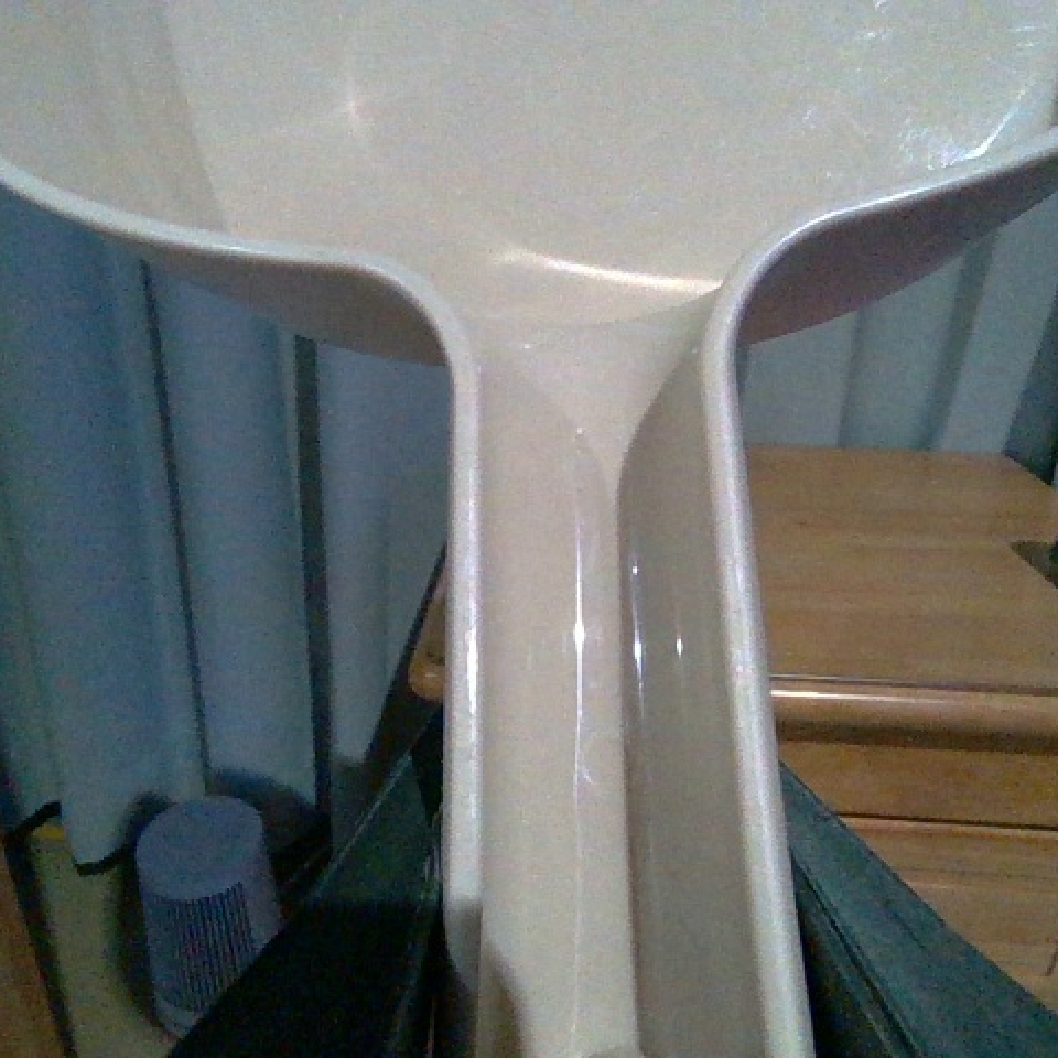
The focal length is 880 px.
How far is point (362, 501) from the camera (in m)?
0.789
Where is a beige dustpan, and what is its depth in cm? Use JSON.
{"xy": [527, 179], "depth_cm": 17.3}
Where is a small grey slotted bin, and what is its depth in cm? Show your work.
Pixel: (208, 904)
Edge pixels: (144, 922), (278, 906)
Span in the image = sqrt((278 - 144)^2 + (922 - 906)^2) = 135 px
Physical span ≈ 11.9 cm
Depth = focal length * physical span / span in the image = 880 * 11.9 / 135 = 77.6 cm
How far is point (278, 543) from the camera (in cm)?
82.3
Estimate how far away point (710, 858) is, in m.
0.075
